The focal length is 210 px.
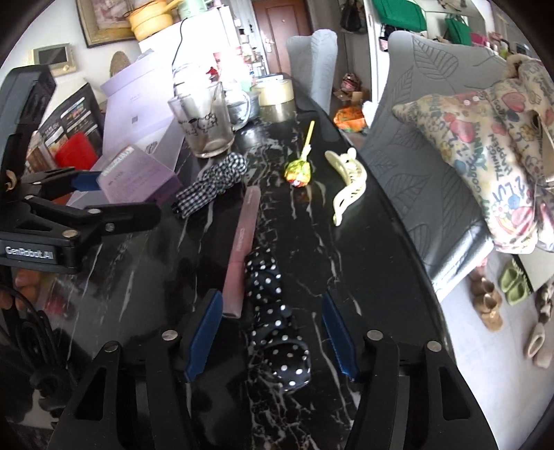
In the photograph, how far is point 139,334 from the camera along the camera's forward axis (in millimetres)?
144

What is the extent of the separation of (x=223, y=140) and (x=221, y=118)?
0.114 feet

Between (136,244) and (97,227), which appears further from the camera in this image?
(136,244)

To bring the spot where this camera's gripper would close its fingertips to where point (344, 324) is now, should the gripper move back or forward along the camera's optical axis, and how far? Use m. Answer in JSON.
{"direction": "back", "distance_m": 0.051}

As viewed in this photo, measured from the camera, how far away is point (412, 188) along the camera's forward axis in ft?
1.004

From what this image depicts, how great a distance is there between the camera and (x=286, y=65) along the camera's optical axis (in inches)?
111.73

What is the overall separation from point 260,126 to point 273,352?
14.41 inches

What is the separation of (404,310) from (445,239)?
20.1cm

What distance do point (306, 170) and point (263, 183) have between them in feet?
0.180

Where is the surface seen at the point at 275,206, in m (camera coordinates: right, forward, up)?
(0.003, 0.209, 0.030)

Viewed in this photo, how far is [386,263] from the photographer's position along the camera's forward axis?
148 mm

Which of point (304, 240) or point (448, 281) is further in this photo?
point (448, 281)

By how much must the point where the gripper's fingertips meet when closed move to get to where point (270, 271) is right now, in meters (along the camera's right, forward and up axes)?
(-0.002, 0.007, 0.014)

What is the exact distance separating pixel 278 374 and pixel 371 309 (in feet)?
0.249

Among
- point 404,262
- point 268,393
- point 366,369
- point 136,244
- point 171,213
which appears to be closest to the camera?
point 366,369

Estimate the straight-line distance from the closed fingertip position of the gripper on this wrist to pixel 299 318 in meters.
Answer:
0.027

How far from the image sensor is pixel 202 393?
11.0 centimetres

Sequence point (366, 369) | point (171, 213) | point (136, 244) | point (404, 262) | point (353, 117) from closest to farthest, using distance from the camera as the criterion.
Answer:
point (366, 369) → point (404, 262) → point (136, 244) → point (171, 213) → point (353, 117)

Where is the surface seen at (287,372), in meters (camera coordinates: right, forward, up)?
(0.008, 0.095, -0.071)

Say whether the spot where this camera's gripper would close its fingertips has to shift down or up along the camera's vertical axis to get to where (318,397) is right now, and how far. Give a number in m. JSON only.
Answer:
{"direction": "down", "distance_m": 0.060}

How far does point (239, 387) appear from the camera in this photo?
4.38 inches

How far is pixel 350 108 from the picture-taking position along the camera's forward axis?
173.4cm

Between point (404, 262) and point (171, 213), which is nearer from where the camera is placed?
point (404, 262)

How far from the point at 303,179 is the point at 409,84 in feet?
1.165

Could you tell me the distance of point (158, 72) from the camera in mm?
387

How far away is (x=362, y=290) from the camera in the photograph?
0.456ft

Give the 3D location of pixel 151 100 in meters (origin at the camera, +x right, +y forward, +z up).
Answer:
(-0.295, 0.381, 0.332)
